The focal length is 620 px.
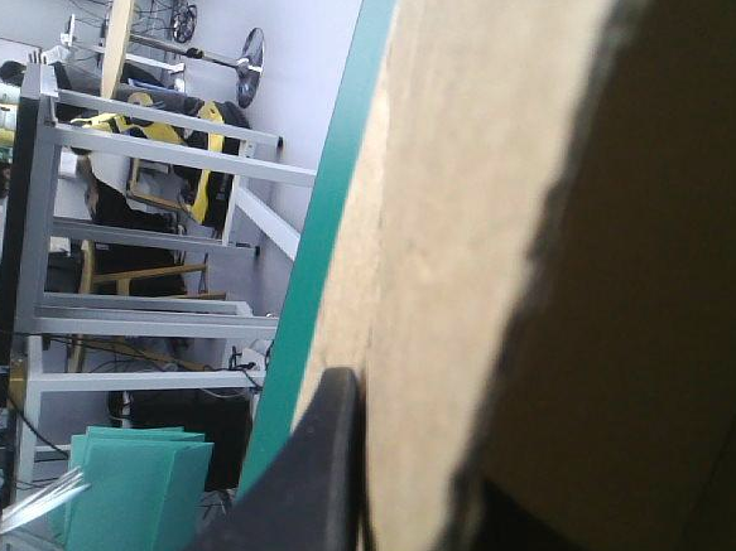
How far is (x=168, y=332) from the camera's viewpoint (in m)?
2.121

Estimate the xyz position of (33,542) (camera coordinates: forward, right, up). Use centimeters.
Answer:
(163.4, -85.5, -68.4)

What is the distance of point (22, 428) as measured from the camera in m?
1.943

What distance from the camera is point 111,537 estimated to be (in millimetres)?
1672

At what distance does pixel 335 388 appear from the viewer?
0.347ft

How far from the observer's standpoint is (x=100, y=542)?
166.2cm

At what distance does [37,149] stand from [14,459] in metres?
0.978

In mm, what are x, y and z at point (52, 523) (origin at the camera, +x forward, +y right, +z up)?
(1660, -820, -646)

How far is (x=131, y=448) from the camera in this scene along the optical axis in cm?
166.6

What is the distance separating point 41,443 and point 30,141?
0.930 metres

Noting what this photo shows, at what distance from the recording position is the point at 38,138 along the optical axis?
175.9 centimetres

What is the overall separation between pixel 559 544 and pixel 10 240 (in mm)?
2021

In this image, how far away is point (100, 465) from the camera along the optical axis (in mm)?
1640

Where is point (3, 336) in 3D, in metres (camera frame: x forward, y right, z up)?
(1.847, -1.070, -0.177)

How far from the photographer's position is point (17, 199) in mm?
1771
